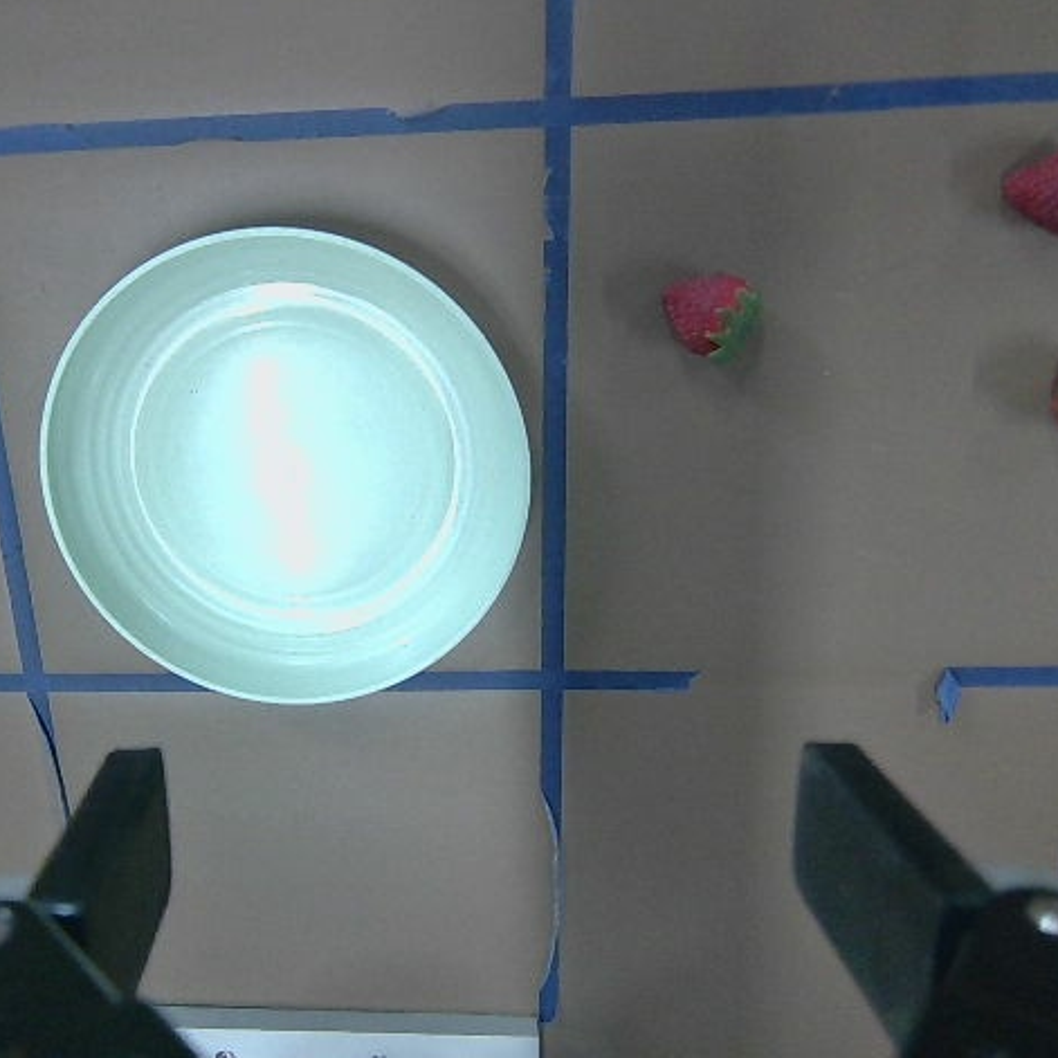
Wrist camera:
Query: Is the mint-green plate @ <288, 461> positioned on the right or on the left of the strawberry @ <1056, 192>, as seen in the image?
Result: left
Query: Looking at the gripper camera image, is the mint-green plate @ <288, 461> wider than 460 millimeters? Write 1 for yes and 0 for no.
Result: 0
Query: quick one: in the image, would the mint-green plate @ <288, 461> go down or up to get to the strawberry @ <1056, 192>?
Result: up
